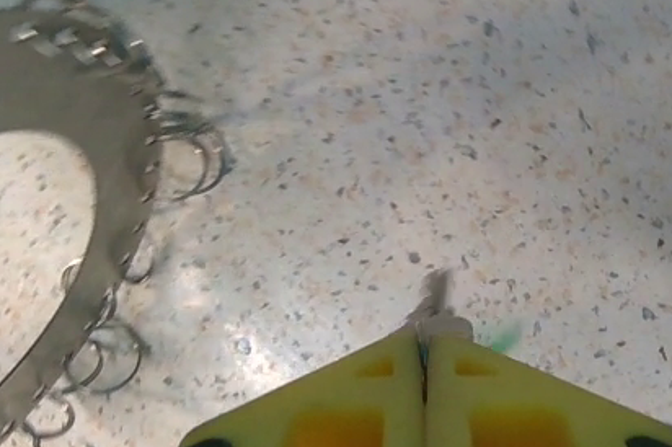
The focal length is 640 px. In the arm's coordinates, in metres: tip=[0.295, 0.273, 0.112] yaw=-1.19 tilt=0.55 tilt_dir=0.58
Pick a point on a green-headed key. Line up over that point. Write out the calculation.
Green-headed key: pixel (433, 300)
Going straight down, the gripper lands at: (465, 271)
Offset right in the image ≈ -0.010 m
Offset up in the image ≈ -0.009 m
Image right, in the arm's axes = (cos(yaw), sin(yaw)) = (cos(-1.19), sin(-1.19)) = (0.372, -0.928)
Image up, in the arm's axes = (-sin(yaw), cos(yaw)) = (0.928, 0.372)
Move = offset right × image right + offset up × image up = -0.010 × (0.372, -0.928) + (-0.009) × (0.928, 0.372) = (-0.012, 0.006) m
Target = tip + move = (0.295, 0.273) + (-0.012, 0.006) = (0.283, 0.279) m
Distance to move = √((-0.012)² + 0.006²) = 0.013 m
Lined up before the move (within 0.02 m)? 0.013 < 0.02, so yes
